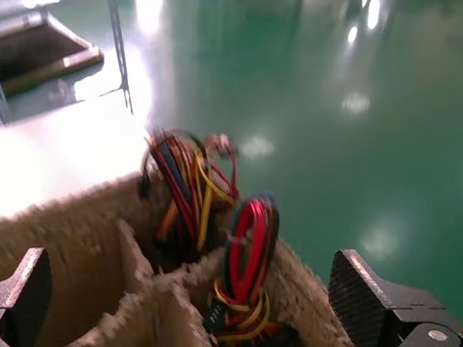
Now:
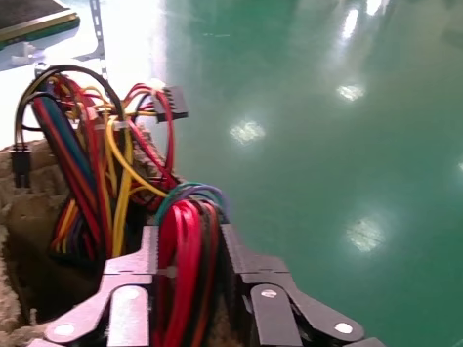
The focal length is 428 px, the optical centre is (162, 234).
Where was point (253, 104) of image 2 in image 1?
[262, 122]
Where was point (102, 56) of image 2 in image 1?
[126, 89]
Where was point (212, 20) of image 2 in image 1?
[220, 45]
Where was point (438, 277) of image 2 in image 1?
[443, 270]
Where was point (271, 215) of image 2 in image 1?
[286, 222]
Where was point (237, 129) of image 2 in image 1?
[250, 146]
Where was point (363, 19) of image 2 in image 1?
[363, 35]
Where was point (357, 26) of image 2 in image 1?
[358, 43]
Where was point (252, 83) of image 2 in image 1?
[261, 102]
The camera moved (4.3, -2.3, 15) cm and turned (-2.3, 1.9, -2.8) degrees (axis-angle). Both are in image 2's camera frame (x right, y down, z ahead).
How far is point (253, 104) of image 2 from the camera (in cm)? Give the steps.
Same point in image 1: (262, 122)
Lens distortion: small
Without the rotation = (262, 122) rotated by (2.3, -1.9, 2.8) degrees = (254, 109)
Shift in y = 109 − 104 = 5 px, too small to triangulate
Depth ≈ 188.2 cm
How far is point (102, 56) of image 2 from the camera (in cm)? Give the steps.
Same point in image 1: (126, 89)
Lens distortion: small
Without the rotation = (126, 89) rotated by (2.3, -1.9, 2.8) degrees = (119, 67)
Shift in x = 119 − 102 = 17 px
Pixels from centre = 119 − 162 = -43 px
Depth = (focal length × move right − pixels from centre × move ahead) ÷ shift = (428 × 4.3 − (-43) × 15) ÷ 17 = (1840.4 − (-645)) ÷ 17 = 2485.4 ÷ 17 = 146.2 cm
